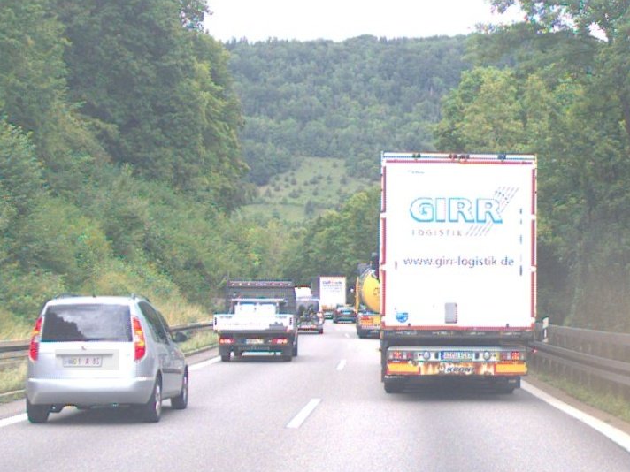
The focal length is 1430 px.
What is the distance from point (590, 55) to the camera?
46216 mm

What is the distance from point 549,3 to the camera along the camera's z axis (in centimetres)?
4492

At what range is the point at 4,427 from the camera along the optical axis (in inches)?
713

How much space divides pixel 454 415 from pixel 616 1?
23.9 metres

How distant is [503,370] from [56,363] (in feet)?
26.4

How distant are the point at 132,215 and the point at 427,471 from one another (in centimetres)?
4901

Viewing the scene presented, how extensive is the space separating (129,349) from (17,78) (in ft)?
137

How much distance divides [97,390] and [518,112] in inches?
2455

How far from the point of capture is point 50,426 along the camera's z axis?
18438 mm

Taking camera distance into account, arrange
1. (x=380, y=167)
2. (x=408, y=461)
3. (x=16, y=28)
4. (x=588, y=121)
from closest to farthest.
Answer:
(x=408, y=461) < (x=380, y=167) < (x=588, y=121) < (x=16, y=28)

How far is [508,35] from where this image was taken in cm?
4412

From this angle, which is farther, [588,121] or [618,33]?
[588,121]

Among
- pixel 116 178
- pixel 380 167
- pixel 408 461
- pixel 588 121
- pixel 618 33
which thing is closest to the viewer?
pixel 408 461

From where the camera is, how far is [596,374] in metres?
27.3

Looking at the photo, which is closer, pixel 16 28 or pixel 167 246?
pixel 16 28

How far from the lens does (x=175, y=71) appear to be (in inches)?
3218

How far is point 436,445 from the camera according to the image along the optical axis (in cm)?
1531

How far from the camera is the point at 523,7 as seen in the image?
146 ft

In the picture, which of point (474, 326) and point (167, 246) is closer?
point (474, 326)

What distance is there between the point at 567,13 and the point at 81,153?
1333 inches

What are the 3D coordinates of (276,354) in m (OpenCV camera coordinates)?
(-1.07, 3.13, 40.09)

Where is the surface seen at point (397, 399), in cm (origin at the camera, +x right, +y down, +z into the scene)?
(137, 258, 2349)

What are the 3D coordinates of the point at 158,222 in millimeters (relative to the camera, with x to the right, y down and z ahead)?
(-7646, -625, 72044)
